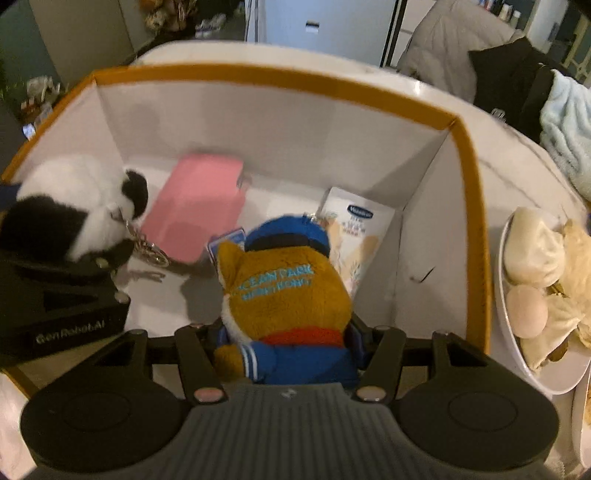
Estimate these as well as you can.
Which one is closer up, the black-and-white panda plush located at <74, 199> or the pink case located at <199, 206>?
black-and-white panda plush

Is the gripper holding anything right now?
It seems to have a small brown plush toy in blue clothes between its jaws.

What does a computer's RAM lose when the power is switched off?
The data stored in it.

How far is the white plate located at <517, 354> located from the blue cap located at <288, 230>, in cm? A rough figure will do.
20

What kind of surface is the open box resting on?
A white, marble-look tabletop.

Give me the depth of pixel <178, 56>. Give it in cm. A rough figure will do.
38

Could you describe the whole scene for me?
A black gripper reaches into an open white box with an orange-brown rim, which holds plush toys, a pink item and a white packet. The box sits on a pale tabletop, with a white dish of bun-like and dumpling-like items to the right. Behind the table there are some fabrics and a pale cabinet or appliance.

